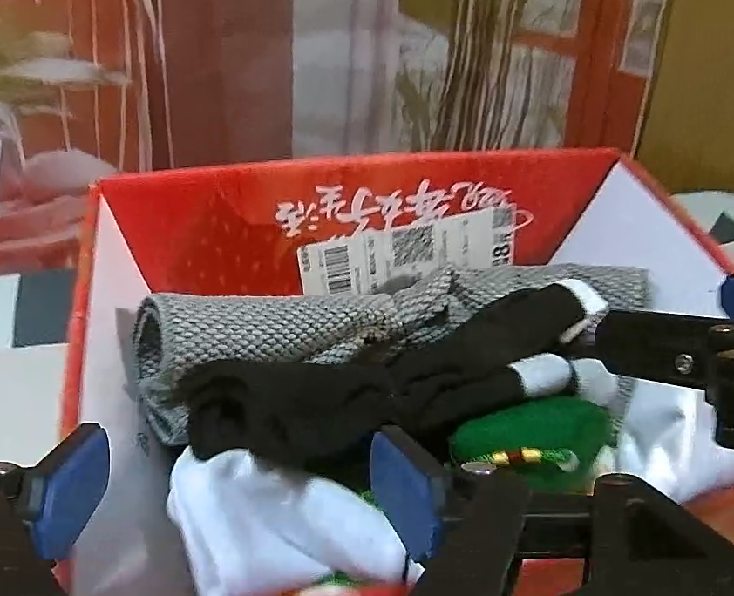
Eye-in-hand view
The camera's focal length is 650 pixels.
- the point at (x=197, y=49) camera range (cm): 47.8
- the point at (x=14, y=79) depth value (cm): 43.8
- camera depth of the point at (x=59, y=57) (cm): 44.1
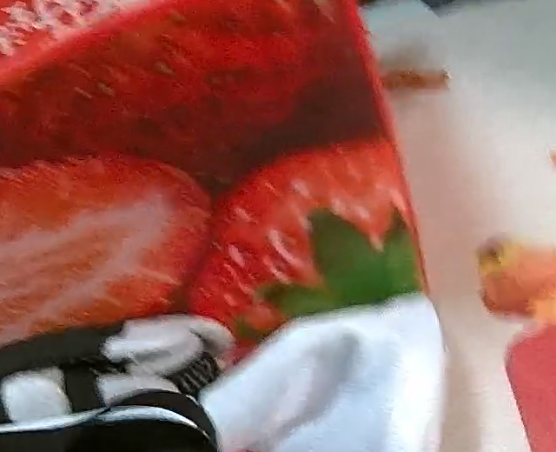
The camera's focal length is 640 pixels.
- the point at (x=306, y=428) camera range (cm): 18.6
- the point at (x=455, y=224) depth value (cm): 26.1
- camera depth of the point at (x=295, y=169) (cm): 19.8
